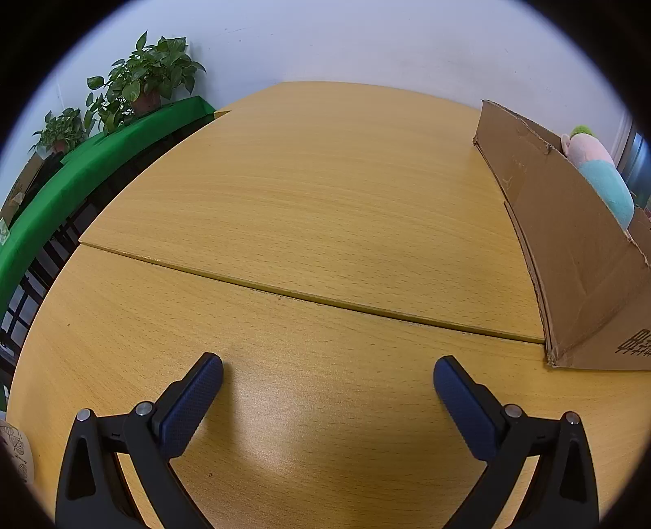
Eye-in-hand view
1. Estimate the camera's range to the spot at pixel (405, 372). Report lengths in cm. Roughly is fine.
11
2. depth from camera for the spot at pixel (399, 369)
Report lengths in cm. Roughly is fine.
11
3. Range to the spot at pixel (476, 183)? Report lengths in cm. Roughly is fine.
22
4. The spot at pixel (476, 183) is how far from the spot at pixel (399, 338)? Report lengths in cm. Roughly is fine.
21
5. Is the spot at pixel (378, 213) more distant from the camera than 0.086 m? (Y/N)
Y.
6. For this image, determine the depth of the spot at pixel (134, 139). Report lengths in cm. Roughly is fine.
50
